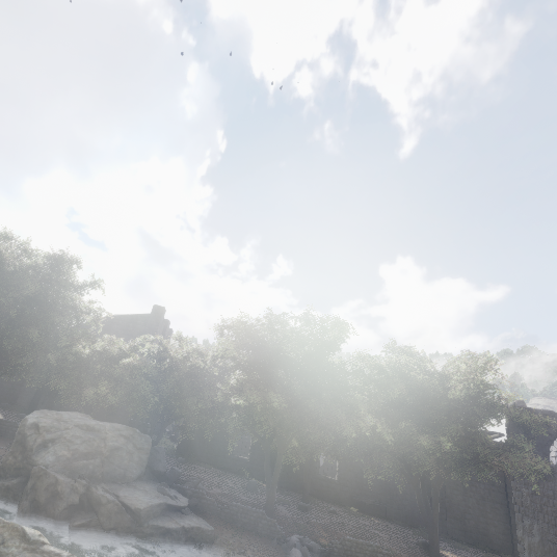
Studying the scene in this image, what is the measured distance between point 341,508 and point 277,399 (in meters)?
15.0

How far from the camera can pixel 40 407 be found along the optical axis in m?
26.4

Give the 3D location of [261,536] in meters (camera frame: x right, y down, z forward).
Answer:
(-0.90, 12.76, 16.15)

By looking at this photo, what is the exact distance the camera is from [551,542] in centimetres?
1844

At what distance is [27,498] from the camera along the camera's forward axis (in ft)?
40.3

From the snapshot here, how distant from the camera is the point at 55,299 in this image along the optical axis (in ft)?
79.1

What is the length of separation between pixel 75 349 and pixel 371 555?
64.3ft

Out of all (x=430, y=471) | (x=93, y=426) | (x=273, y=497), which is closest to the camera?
(x=93, y=426)

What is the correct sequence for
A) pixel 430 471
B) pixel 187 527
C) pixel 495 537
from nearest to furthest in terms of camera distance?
pixel 187 527 → pixel 430 471 → pixel 495 537

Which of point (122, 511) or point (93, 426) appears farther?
point (93, 426)

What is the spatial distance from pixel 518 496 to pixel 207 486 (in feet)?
64.4

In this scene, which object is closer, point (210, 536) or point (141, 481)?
point (210, 536)

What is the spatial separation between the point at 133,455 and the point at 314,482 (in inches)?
765

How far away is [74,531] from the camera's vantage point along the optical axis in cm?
1207

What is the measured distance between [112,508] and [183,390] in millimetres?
9024

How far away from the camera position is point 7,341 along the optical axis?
2016 centimetres

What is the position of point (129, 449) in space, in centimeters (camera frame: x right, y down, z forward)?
(-784, 903, 1688)

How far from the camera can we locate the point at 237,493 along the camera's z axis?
830 inches

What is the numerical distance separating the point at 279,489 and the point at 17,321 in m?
23.4

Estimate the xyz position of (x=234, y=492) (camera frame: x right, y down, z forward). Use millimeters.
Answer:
(-2886, 13705, 20889)

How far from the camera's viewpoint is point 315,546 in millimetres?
16059

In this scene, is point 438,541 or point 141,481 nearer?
point 141,481

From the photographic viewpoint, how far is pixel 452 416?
875 inches
